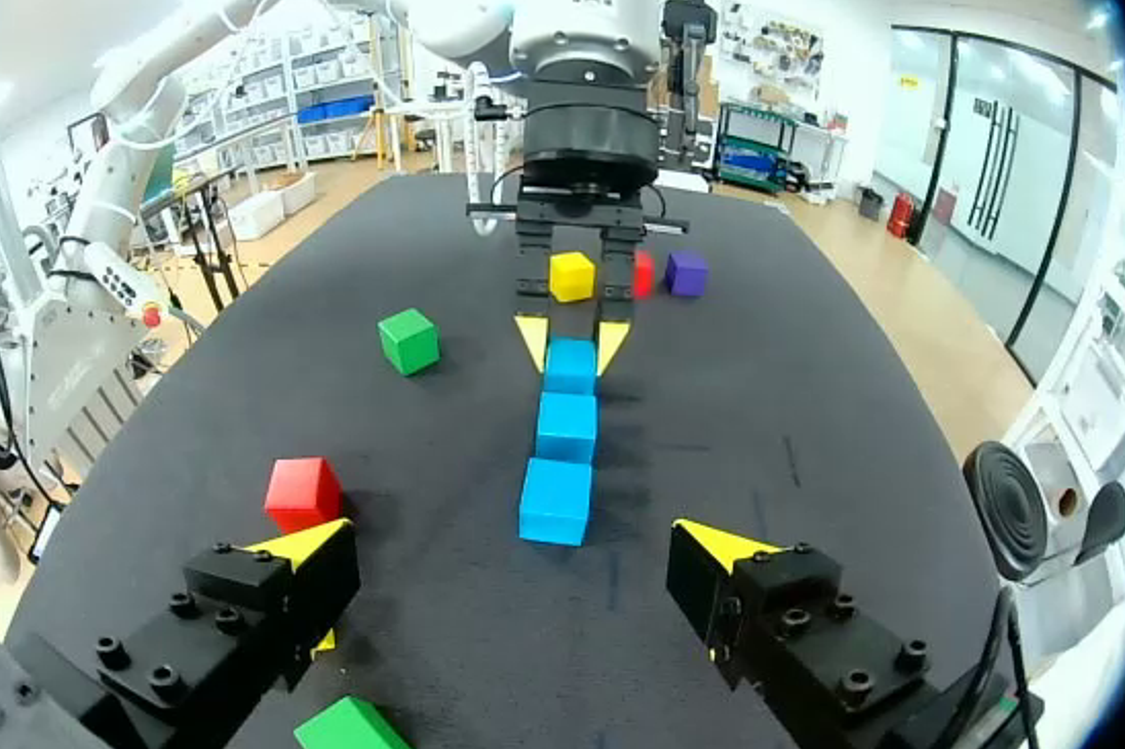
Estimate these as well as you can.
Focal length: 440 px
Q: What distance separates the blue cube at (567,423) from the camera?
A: 222 mm
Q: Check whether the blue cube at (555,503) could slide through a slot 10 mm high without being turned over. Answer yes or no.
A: No
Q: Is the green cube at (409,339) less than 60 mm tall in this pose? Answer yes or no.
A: Yes
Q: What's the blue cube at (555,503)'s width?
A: 30 mm
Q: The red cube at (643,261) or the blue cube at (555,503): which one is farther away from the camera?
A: The red cube
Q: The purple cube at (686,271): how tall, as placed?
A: 28 mm
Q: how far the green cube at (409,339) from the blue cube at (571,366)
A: 108 mm
